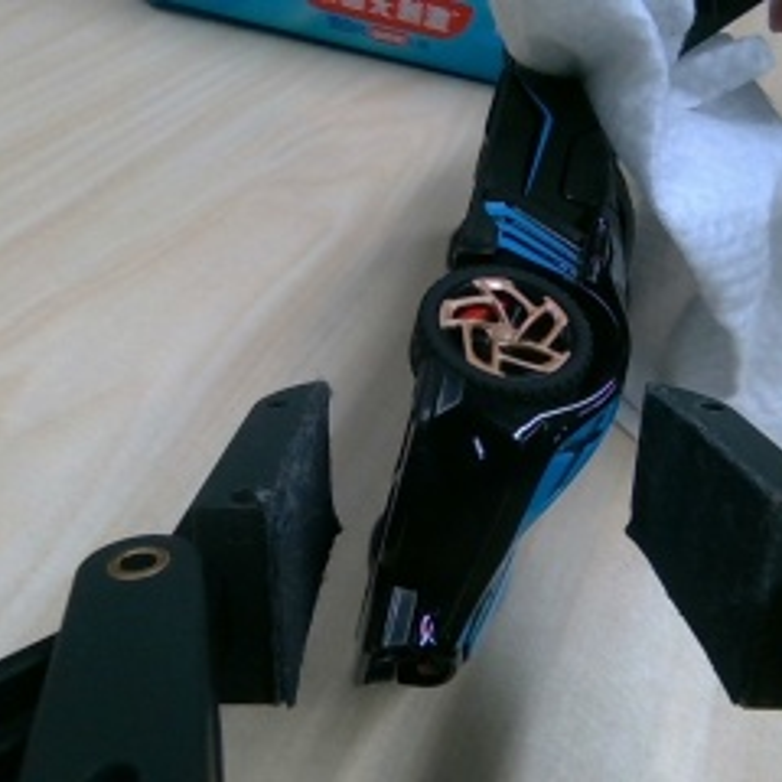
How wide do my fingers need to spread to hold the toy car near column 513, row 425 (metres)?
A grasp on the toy car near column 513, row 425 requires a jaw opening of about 0.025 m.

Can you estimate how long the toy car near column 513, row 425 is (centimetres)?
In the real world, the longest dimension of the toy car near column 513, row 425 is about 9.1 cm.

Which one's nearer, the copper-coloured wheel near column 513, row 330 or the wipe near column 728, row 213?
The copper-coloured wheel near column 513, row 330 and the wipe near column 728, row 213 differ in depth, and the closer of them is the copper-coloured wheel.

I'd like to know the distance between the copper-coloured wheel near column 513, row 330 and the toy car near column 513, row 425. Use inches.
The real-world distance between the copper-coloured wheel near column 513, row 330 and the toy car near column 513, row 425 is approximately 0.5 in.

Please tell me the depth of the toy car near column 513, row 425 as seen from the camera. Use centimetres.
In this image, the depth of the toy car near column 513, row 425 is roughly 7.8 cm.

